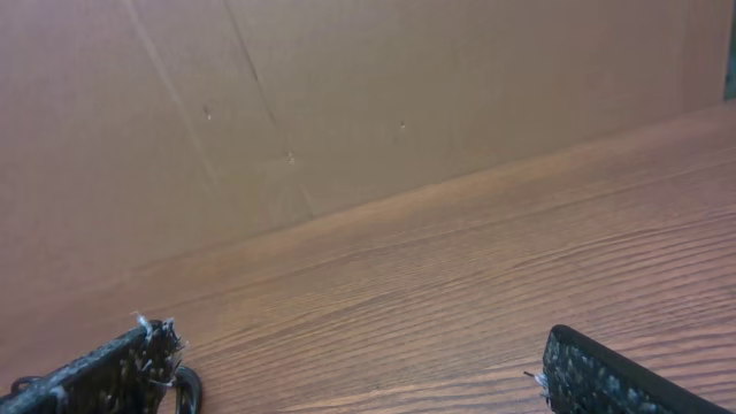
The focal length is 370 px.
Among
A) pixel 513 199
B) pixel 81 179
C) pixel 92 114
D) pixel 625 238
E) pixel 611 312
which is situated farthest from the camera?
pixel 81 179

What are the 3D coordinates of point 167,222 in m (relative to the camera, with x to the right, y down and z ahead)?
(-0.360, 0.031, 0.677)

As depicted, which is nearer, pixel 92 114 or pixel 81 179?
pixel 92 114

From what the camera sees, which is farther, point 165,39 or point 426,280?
point 165,39

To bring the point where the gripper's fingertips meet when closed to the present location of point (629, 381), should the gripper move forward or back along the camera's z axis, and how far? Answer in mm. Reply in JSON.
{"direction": "back", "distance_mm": 29}

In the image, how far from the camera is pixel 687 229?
354 mm

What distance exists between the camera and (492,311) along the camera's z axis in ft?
1.125

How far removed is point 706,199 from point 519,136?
258 mm

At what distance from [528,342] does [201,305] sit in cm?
42.1

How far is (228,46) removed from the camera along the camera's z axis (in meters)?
0.552

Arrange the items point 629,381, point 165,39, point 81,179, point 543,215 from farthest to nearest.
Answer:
1. point 81,179
2. point 165,39
3. point 543,215
4. point 629,381

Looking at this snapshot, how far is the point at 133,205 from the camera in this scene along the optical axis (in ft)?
2.180

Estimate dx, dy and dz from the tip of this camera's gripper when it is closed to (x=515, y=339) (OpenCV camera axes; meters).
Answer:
(0.125, 0.076, 0.213)

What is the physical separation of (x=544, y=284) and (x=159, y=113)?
599mm

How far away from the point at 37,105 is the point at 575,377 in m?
0.793

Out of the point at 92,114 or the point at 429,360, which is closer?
the point at 429,360

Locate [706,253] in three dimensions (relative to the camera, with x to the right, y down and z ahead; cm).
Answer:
(29.8, 4.2, 32.2)

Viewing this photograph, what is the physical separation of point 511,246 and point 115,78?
24.52 inches

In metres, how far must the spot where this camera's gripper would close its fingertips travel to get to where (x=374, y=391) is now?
0.243

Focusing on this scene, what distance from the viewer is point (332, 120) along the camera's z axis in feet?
1.945

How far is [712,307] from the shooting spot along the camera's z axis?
0.909ft

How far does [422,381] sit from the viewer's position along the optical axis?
30.1 cm

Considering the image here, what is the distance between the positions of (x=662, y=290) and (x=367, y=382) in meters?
0.256

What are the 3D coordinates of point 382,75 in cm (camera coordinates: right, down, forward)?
(2.7, -19.6, 56.2)

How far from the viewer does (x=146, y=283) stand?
64.8 centimetres

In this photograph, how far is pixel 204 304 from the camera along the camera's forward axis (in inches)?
20.44

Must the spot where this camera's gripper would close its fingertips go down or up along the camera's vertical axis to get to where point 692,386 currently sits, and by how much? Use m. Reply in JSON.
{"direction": "down", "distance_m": 0.080}
